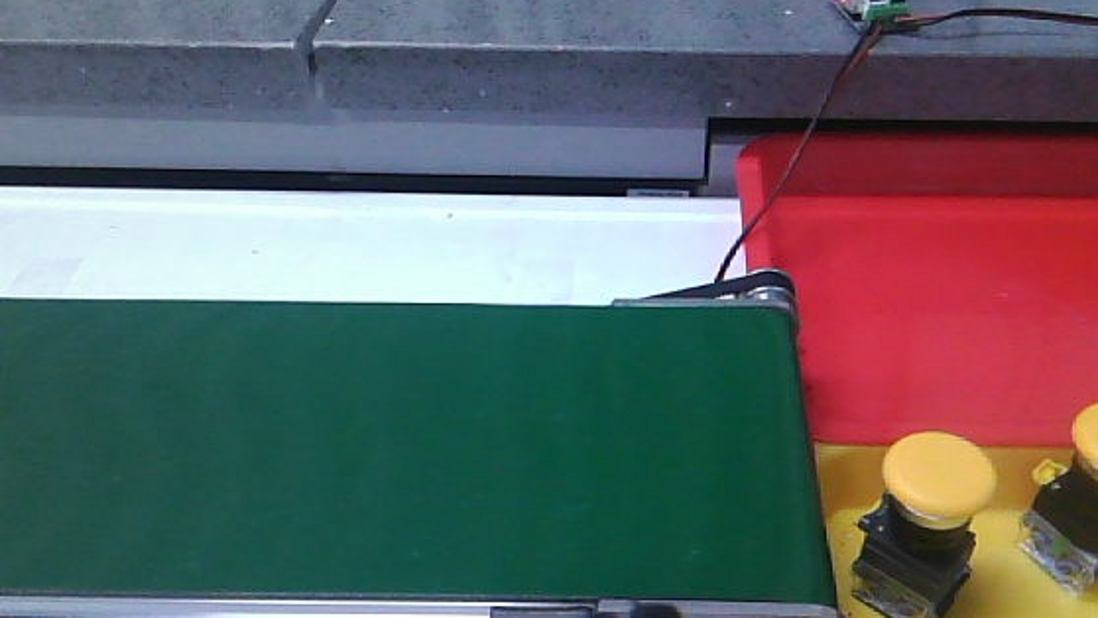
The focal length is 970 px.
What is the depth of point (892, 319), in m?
0.515
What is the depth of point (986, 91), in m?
0.535
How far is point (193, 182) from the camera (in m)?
0.612
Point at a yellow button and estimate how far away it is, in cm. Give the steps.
Location: (937, 475)
Edges: (907, 438), (972, 514)
Apparent size = √((972 − 907)² + (514 − 438)²) = 100 px
True size ≈ 3.6 cm
Depth = focal length × true size / apparent size = 970 × 3.6 / 100 = 34.9 cm
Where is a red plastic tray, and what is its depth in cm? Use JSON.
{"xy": [994, 282], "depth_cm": 53.6}
